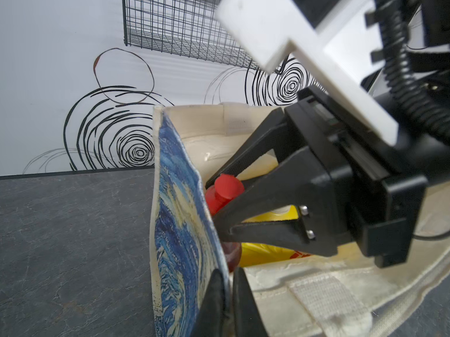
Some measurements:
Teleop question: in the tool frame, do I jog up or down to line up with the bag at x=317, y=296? Down
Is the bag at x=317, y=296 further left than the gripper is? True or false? False
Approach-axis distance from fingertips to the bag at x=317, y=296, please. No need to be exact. 1 centimeter
